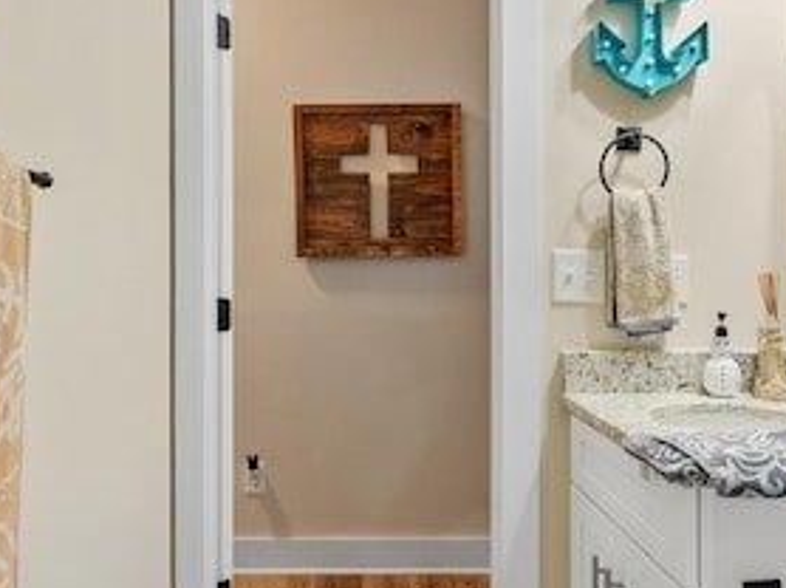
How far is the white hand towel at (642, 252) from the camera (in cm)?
184.4
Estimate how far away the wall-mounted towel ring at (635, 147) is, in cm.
192.9
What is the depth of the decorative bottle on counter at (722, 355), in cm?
182.4
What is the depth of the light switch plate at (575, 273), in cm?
192.9
